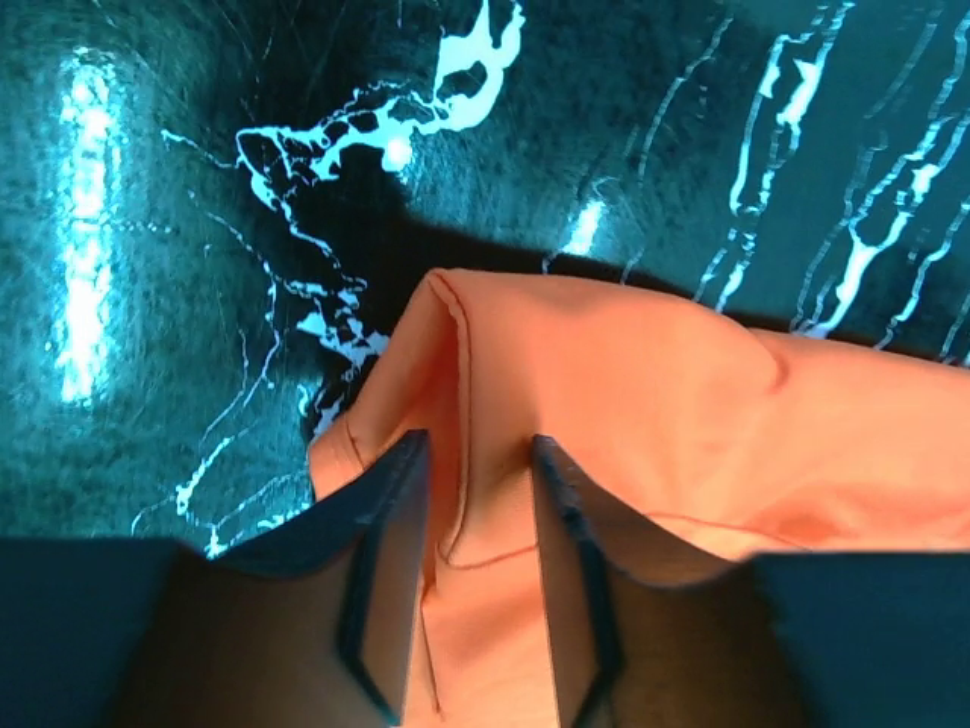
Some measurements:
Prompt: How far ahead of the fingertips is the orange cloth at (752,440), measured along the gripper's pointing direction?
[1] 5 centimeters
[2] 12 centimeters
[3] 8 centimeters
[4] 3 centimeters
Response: 4

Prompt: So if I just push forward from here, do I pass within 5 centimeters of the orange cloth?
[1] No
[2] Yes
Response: 1

